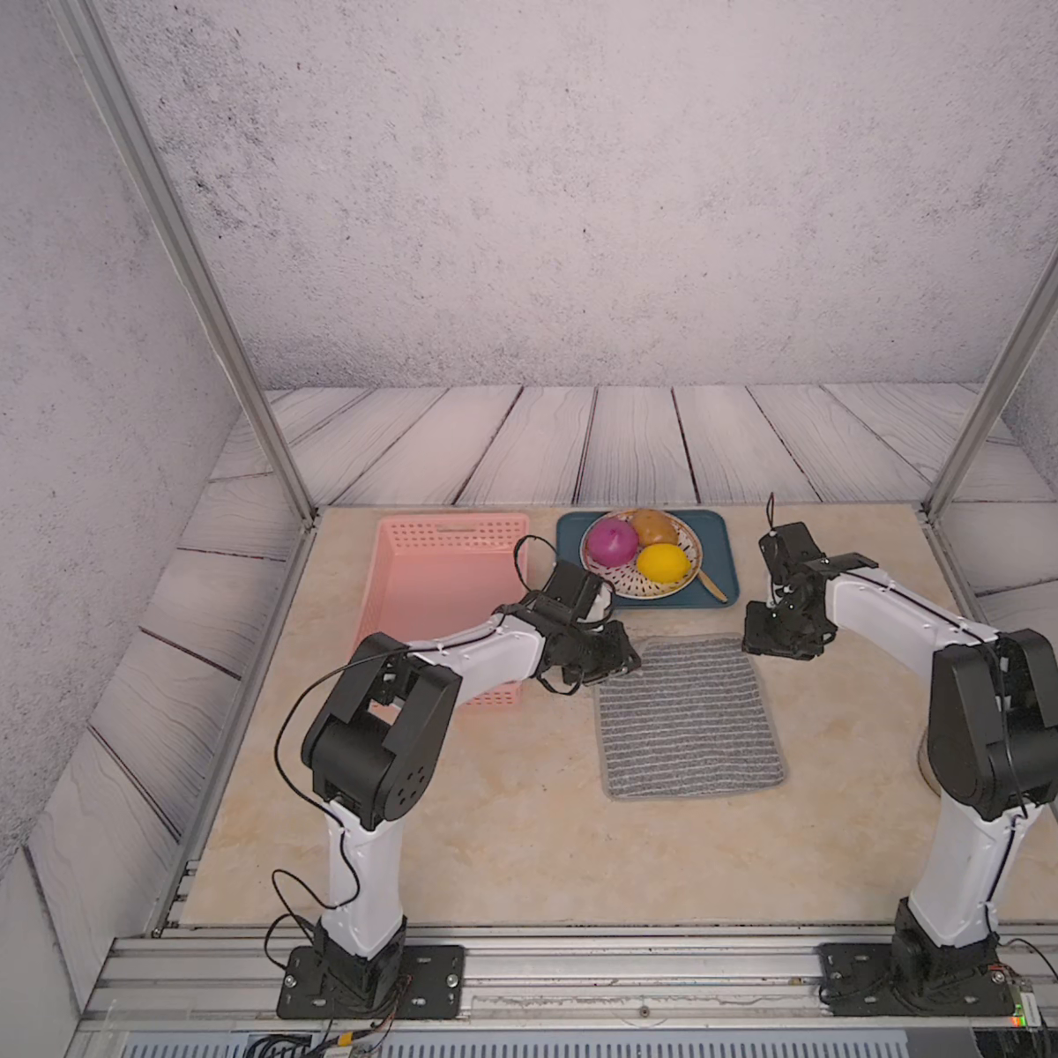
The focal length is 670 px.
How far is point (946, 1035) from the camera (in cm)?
71.7
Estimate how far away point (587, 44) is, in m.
0.747
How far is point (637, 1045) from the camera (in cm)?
71.0
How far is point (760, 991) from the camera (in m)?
0.748
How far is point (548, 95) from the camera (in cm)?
78.3
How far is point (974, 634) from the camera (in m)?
0.559
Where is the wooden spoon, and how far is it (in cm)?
(704, 579), 112.5 cm
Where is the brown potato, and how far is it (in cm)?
(654, 526), 113.8 cm
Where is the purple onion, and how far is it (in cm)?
(612, 542), 109.5 cm
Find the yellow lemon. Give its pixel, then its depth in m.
(659, 562), 1.100 m
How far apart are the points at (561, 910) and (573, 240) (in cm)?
86.5
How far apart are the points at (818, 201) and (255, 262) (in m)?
0.769
